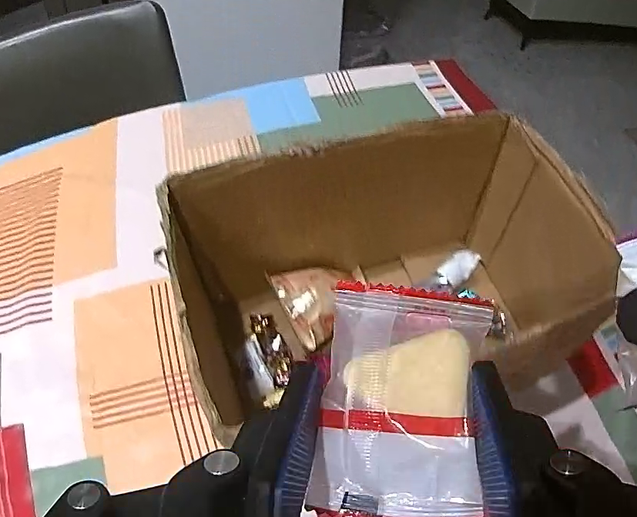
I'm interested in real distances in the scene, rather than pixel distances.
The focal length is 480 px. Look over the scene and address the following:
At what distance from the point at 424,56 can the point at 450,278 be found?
1866 millimetres

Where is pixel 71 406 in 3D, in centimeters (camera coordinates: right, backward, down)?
(-20.2, -33.1, 11.6)

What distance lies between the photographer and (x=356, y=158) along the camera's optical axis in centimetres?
28.3

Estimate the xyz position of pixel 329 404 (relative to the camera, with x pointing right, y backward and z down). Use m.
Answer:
(0.002, -0.113, 0.036)

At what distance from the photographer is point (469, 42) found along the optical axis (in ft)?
6.688

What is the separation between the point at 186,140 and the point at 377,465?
468mm

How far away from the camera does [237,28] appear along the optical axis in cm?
124.4

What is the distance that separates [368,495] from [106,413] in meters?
0.294

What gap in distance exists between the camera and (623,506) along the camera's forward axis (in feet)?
0.188

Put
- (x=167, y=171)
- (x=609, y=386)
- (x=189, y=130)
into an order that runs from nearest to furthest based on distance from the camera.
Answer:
(x=609, y=386), (x=167, y=171), (x=189, y=130)

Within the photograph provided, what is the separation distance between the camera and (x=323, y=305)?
0.326 metres

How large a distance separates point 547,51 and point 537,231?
2254mm

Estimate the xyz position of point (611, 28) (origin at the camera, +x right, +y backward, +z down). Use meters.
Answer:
(1.667, -2.152, -1.376)

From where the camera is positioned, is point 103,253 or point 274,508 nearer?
point 274,508

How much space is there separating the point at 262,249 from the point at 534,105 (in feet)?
5.937

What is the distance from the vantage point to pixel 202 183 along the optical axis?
26.0 centimetres

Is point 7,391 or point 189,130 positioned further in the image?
point 189,130

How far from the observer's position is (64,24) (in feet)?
1.673

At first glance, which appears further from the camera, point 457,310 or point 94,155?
point 94,155

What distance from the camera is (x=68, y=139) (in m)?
0.512

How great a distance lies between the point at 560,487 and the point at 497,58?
7.451ft

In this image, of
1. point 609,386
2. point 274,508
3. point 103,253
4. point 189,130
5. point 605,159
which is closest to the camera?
point 274,508

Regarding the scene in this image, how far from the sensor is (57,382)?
13.45 inches
